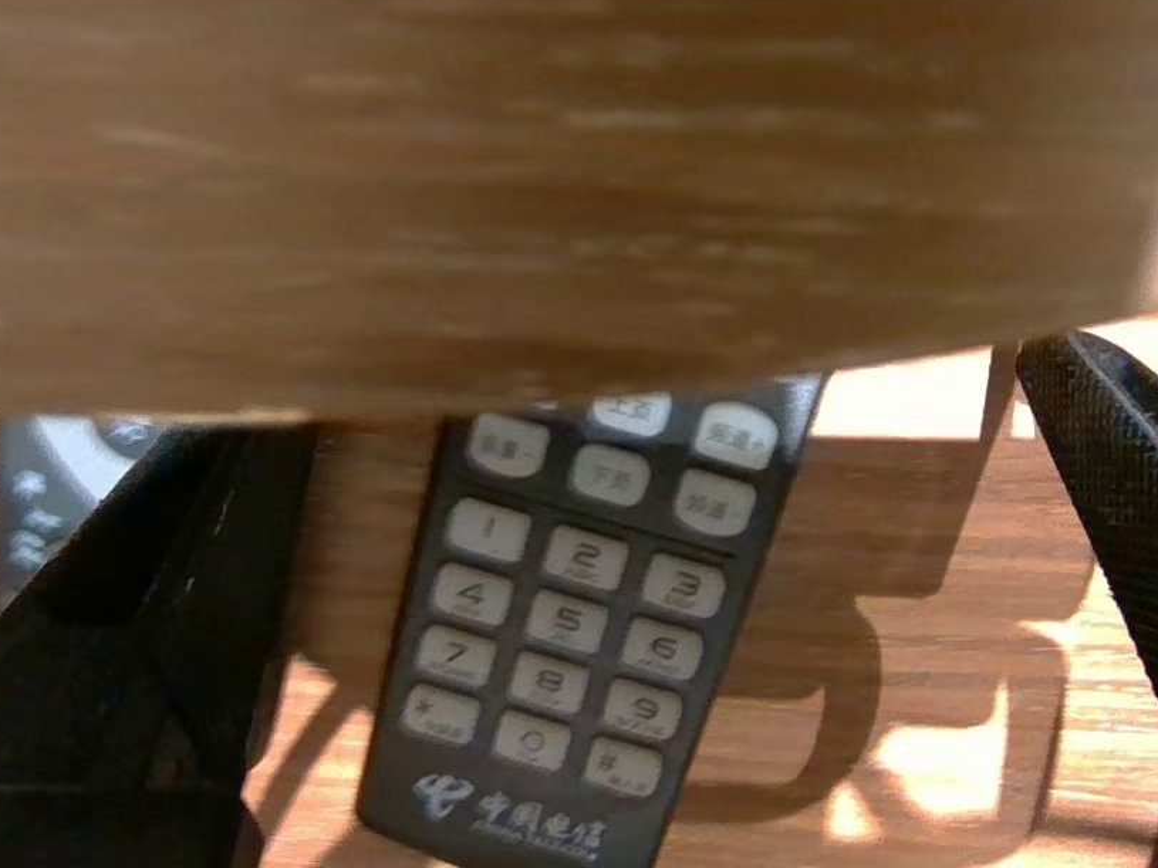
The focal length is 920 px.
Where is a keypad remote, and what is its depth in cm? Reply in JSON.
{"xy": [604, 503], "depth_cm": 12.9}
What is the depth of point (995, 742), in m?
0.15
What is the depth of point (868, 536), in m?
0.15
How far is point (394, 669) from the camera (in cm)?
14.0
